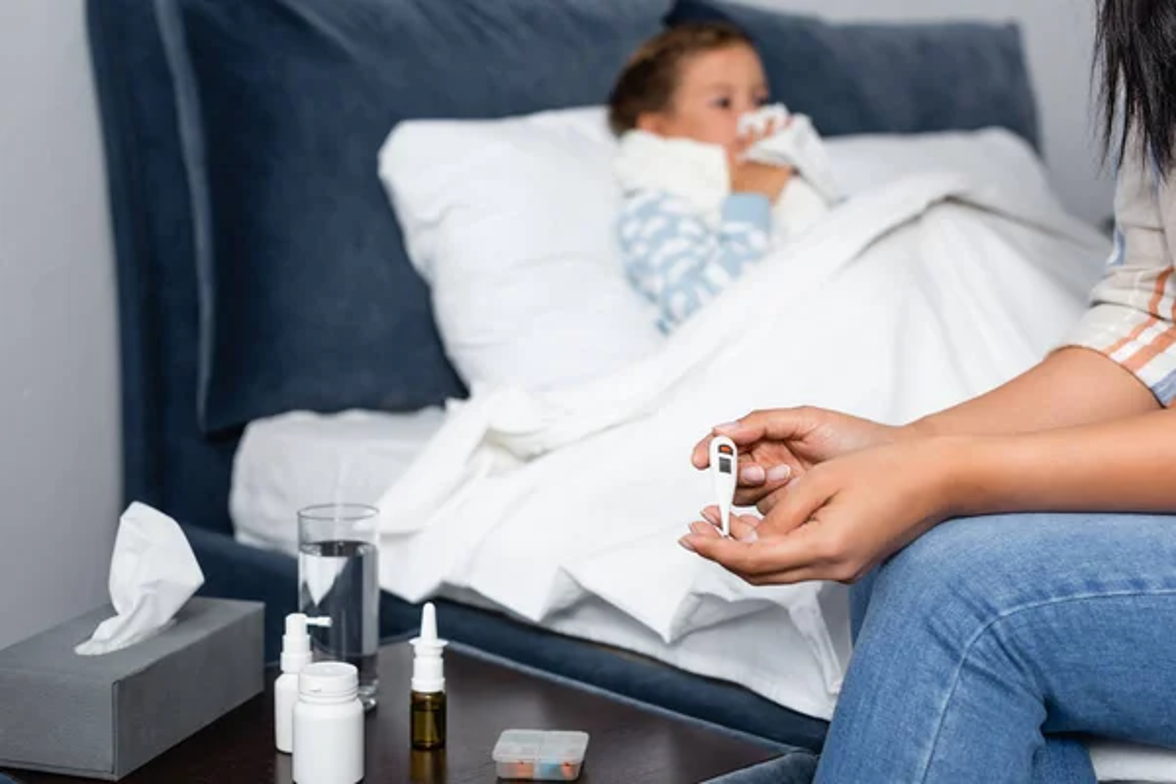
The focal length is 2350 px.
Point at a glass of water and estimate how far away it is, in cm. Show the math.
Position in the image: (342, 587)
Edge pixels: (330, 504), (365, 708)
Size in pixels = √((365 − 330)² + (708 − 504)²) = 207 px
True size ≈ 14.7 cm
Depth = focal length × true size / size in pixels = 2350 × 14.7 / 207 = 166.9 cm
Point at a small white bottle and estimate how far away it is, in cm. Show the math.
Position in the image: (291, 675)
Edge pixels: (279, 749), (302, 614)
Size in pixels = √((302 − 279)² + (749 − 614)²) = 137 px
True size ≈ 9.2 cm
Depth = focal length × true size / size in pixels = 2350 × 9.2 / 137 = 157.8 cm
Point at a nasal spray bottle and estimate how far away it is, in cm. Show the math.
Position in the image: (428, 685)
Edge pixels: (428, 749), (430, 602)
Size in pixels = √((430 − 428)² + (749 − 602)²) = 147 px
True size ≈ 9.8 cm
Depth = focal length × true size / size in pixels = 2350 × 9.8 / 147 = 156.7 cm
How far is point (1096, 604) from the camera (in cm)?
129.9
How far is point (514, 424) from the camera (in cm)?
184.6
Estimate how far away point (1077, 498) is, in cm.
137.5
